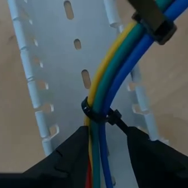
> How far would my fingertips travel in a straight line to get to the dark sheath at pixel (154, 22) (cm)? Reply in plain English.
The gap between the jaw tips and the dark sheath at pixel (154, 22) is about 6.8 centimeters.
